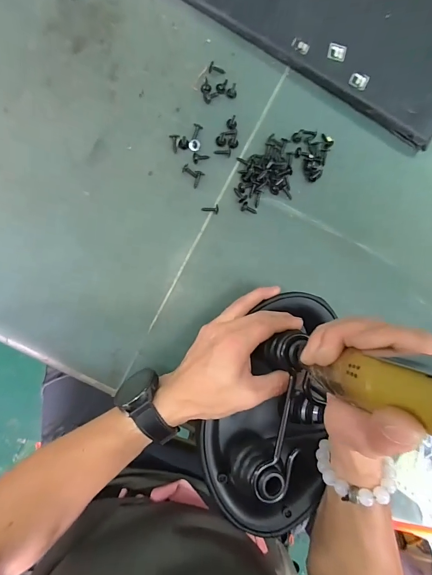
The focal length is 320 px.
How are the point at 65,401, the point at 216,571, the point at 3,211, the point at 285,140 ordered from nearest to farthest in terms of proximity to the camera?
1. the point at 216,571
2. the point at 3,211
3. the point at 285,140
4. the point at 65,401

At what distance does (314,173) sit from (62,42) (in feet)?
1.132

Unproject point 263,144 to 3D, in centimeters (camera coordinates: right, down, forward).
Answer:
(6.2, -18.5, 42.0)

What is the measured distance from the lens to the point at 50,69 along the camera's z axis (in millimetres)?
385

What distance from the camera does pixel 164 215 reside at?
39.8cm

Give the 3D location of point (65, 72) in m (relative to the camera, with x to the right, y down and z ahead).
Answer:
(-0.180, -0.258, 0.387)

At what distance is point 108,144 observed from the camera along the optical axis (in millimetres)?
392

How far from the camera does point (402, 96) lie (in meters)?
0.423

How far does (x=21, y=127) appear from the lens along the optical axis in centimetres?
38.0

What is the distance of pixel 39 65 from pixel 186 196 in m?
0.230

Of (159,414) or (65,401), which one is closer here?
(159,414)

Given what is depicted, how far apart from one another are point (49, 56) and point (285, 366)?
44.5cm

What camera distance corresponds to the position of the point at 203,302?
40.9 cm

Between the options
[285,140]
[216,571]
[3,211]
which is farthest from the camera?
[285,140]

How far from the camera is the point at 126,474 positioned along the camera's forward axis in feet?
1.483

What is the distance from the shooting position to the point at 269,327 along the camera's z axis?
1.007ft

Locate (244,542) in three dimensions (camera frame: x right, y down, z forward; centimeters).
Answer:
(3.4, 30.5, 38.6)

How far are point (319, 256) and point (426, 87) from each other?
252 mm

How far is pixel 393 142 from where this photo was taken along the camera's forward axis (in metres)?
0.448

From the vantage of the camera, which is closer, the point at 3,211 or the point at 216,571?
the point at 216,571

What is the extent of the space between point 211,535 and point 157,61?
0.557 m

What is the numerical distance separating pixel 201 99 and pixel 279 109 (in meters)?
0.103
